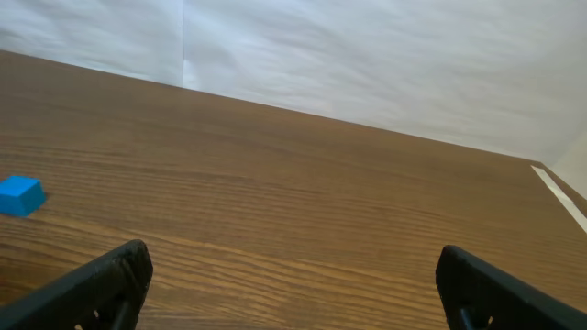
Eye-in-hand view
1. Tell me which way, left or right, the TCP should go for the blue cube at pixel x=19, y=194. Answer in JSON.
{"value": "left"}
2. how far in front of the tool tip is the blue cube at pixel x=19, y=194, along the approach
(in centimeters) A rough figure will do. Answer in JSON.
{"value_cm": 15}
